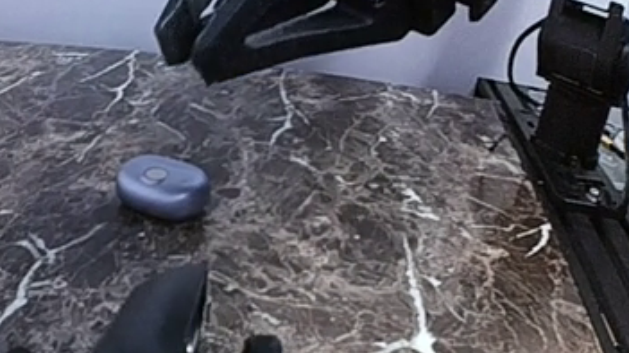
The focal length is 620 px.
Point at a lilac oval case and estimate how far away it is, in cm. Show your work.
Position in the image: (163, 187)
Endpoints: (118, 178), (209, 196)
Apparent size = sqrt((209 - 118)**2 + (196 - 178)**2) = 93 px
Physical size ~ 6.1 cm
Distance = focal length * physical size / apparent size = 620 * 6.1 / 93 = 40.7 cm
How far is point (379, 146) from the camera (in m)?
0.51
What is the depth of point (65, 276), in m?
0.34
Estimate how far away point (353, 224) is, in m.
0.40
